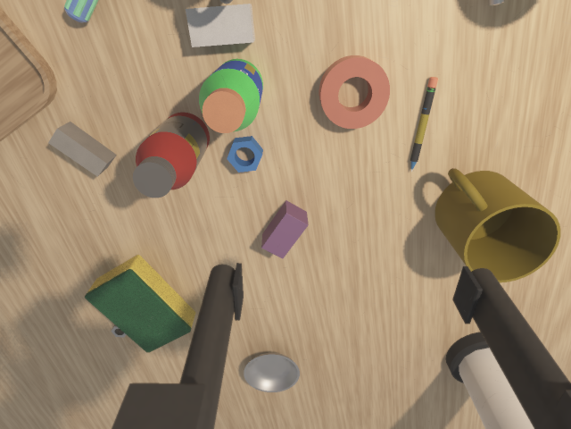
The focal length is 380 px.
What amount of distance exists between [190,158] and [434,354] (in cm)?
45.4

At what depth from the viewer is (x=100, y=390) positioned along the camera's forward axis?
584 mm

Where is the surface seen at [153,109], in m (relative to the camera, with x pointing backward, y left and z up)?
(-0.382, 0.133, 0.105)

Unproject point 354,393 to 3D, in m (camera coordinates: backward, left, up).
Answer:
(-0.593, -0.108, -0.280)

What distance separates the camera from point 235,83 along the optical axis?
0.284 meters

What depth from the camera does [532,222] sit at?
40.0cm

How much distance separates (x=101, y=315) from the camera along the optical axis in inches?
20.13

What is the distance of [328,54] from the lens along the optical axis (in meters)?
0.358

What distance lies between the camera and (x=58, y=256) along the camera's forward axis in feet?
1.526

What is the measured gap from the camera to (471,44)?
1.166ft

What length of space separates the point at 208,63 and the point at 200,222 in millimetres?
177

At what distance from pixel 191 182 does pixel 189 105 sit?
0.276ft

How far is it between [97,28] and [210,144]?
0.143 metres

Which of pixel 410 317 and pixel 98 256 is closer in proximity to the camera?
pixel 98 256

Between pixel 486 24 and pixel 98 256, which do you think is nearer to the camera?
pixel 486 24

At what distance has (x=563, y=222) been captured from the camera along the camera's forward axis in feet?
1.473

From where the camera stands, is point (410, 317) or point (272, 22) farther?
point (410, 317)
